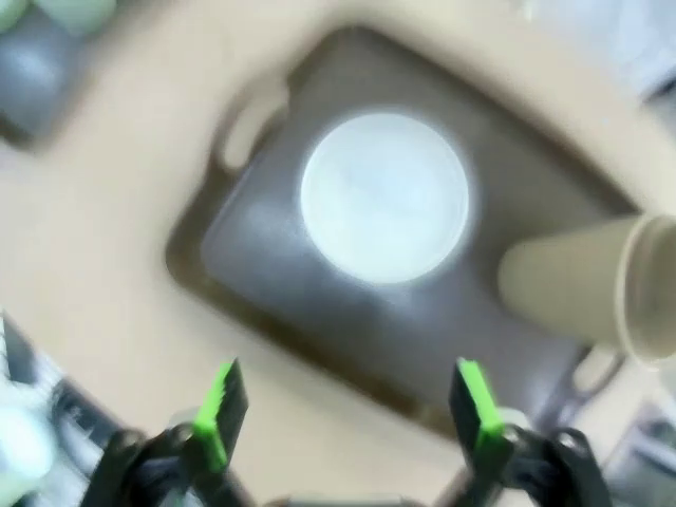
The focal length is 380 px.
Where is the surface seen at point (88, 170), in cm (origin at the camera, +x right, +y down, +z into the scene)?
(-23.2, -8.4, 28.8)

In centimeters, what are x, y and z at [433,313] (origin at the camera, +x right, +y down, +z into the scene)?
(7.4, 4.1, 30.6)

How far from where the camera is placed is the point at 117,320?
0.963 feet

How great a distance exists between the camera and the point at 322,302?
0.300m

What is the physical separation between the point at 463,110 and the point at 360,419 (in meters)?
0.282

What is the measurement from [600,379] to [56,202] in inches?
22.34

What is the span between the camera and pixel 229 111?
0.971ft

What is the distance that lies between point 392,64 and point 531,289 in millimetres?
217

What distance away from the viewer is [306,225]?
0.895 feet

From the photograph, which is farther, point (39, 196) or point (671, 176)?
point (671, 176)

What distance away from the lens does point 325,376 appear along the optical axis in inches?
12.02

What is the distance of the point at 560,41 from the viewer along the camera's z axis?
0.316 metres

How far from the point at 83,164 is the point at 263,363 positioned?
9.65 inches

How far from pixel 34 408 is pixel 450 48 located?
71.7 centimetres

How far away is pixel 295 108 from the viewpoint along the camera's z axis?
0.975ft

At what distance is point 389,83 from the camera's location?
0.301 meters

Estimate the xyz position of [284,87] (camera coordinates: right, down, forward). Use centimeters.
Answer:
(-4.9, -14.7, 29.6)

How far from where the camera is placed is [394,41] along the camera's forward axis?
0.985 ft

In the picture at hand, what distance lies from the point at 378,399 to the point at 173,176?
25.3cm
